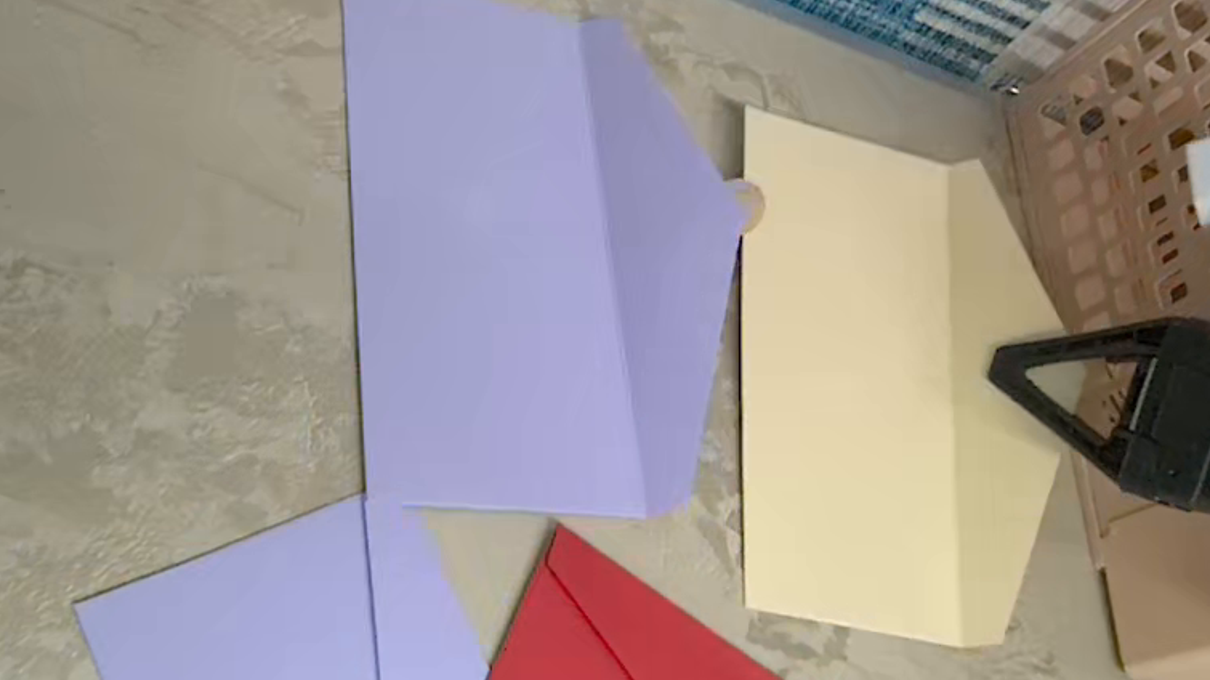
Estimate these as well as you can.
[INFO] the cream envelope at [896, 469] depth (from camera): 48 cm
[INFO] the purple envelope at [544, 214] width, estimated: 15 cm
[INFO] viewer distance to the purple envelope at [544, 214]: 43 cm
